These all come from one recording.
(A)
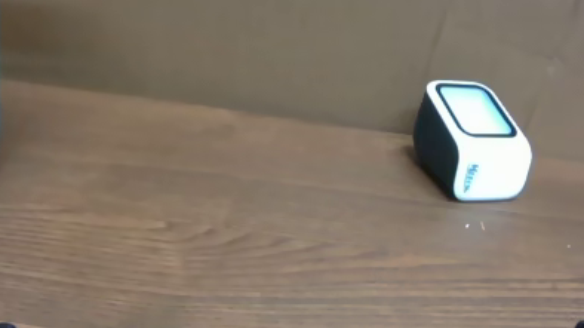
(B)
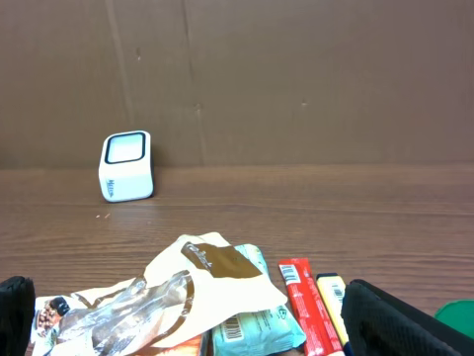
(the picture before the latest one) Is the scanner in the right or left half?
Right

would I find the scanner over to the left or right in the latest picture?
Left

